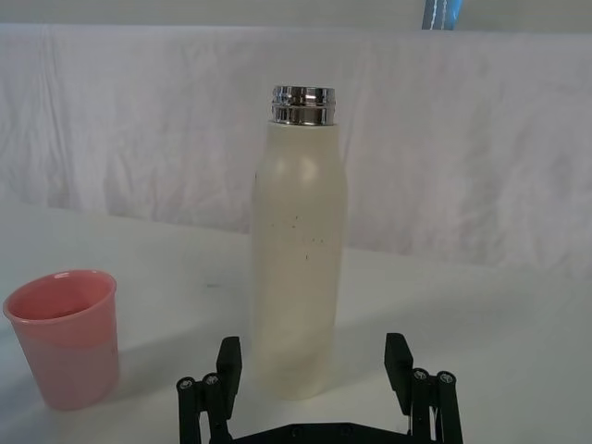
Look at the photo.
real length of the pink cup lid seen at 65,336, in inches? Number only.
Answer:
4.0
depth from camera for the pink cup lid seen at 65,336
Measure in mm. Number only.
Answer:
233
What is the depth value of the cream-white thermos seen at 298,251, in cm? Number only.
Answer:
22.4
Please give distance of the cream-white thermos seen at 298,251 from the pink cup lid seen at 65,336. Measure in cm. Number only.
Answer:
16.1
